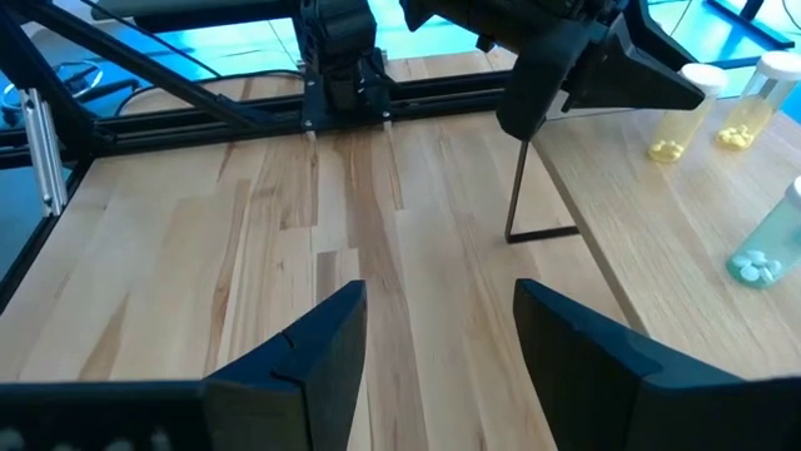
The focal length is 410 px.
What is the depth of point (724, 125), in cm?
29.9
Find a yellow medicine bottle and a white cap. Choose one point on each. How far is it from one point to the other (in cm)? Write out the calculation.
Yellow medicine bottle: pixel (777, 75), depth ≈ 24.9 cm
White cap: pixel (705, 75), depth ≈ 26.2 cm
Gap in the image plane ≈ 3.5 cm
Depth gap = 26.2 − 24.9 = 1.3 cm
Straight-line distance = √(gap in the image plane² + depth gap²) = √(3.5² + 1.3²) = 3.7 cm
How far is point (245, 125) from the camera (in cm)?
55.9
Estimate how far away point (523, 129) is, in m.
0.25
